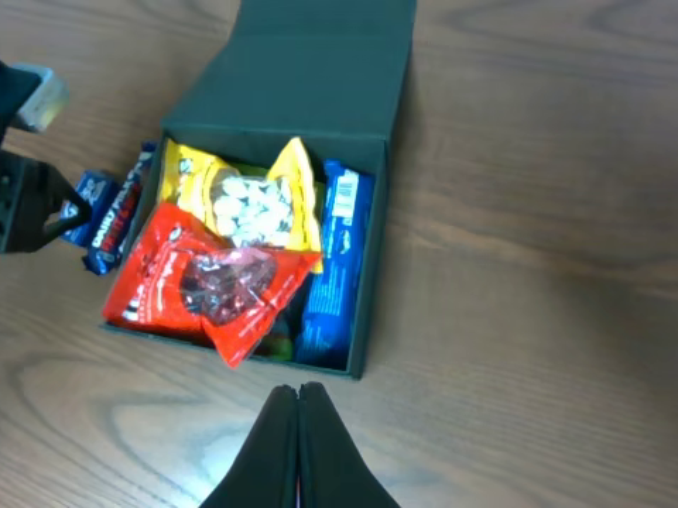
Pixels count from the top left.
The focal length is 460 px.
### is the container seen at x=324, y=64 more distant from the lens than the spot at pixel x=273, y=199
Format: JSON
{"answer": true}

